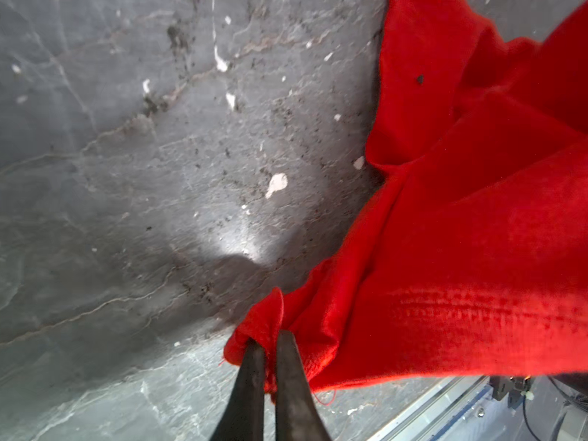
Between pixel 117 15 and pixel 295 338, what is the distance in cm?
12.2

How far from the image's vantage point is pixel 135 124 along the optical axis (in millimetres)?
79

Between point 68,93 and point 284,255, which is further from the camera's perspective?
point 284,255

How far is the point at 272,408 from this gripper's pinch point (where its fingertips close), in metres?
0.062

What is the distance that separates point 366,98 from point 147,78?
4.11 inches

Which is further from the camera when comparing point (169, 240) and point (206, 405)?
point (206, 405)

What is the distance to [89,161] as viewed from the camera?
0.243ft

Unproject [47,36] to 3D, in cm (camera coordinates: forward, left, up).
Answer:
(6.3, 7.2, 5.0)

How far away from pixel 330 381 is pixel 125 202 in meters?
0.102

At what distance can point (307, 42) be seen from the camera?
0.352 ft

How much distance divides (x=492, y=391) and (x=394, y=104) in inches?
14.15

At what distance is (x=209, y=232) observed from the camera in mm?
101

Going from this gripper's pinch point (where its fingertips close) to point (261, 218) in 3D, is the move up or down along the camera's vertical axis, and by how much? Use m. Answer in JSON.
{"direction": "up", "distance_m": 0.048}

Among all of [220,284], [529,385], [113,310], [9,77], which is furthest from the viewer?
[529,385]

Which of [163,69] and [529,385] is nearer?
[163,69]

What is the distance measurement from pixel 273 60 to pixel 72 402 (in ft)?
0.479

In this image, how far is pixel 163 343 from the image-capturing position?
10.0 centimetres

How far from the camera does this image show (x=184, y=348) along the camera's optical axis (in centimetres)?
10.6

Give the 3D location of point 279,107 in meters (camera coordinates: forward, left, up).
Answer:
(0.106, 0.007, 0.047)

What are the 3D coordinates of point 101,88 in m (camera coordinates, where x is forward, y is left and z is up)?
(0.072, 0.062, 0.040)

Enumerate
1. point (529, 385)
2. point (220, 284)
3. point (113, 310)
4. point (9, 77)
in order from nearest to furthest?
point (9, 77) → point (113, 310) → point (220, 284) → point (529, 385)

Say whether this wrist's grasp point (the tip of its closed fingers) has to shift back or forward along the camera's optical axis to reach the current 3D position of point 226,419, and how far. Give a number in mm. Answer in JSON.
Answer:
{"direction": "back", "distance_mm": 36}

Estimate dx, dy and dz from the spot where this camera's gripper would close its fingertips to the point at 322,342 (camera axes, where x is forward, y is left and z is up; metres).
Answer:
(0.003, -0.020, 0.003)

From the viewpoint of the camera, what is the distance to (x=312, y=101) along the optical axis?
0.377 ft

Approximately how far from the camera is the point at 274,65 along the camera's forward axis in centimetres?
10.1

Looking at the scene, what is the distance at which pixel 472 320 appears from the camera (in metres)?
0.085

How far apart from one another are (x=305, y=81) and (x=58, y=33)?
88mm
